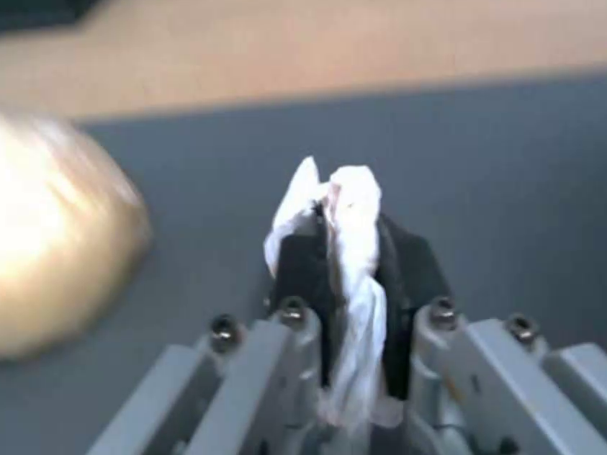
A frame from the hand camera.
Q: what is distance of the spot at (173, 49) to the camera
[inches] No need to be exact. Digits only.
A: 12
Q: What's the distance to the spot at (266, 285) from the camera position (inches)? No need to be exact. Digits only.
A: 6
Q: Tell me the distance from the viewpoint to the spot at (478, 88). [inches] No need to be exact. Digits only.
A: 8
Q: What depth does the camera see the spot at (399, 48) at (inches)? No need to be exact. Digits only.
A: 10
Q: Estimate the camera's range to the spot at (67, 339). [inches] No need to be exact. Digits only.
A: 5
